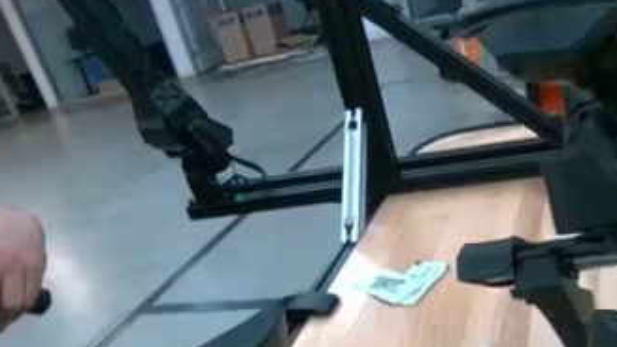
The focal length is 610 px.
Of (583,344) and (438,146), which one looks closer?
(583,344)

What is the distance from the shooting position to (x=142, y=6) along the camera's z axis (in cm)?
515.9

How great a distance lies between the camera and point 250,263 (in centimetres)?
255.0

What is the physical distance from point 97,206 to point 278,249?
1.85 m

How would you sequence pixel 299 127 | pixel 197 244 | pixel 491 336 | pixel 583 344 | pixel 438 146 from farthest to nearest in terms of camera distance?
pixel 299 127
pixel 197 244
pixel 438 146
pixel 491 336
pixel 583 344

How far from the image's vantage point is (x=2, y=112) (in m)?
5.20

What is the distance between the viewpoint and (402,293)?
0.48 meters

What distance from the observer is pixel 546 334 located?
38.3 centimetres

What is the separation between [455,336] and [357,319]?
8.7cm

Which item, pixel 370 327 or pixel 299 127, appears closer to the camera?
pixel 370 327

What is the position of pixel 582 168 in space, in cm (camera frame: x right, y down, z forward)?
(11.8, -0.2, 25.4)

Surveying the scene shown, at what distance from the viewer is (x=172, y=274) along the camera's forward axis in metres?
2.68

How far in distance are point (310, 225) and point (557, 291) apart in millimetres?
2454

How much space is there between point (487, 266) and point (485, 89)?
13.97 inches

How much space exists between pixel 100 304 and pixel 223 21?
3058 mm

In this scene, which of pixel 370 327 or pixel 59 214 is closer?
pixel 370 327

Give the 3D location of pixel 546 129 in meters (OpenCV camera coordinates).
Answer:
(0.244, -0.046, 0.613)

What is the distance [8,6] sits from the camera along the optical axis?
5.02m

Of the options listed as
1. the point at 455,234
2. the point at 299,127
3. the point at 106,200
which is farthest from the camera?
the point at 106,200

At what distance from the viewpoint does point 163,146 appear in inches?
29.68

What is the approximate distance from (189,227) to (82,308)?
28.24 inches

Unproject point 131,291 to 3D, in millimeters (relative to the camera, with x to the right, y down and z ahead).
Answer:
(-739, 501, 2639)

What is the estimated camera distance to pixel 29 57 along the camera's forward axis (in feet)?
16.75
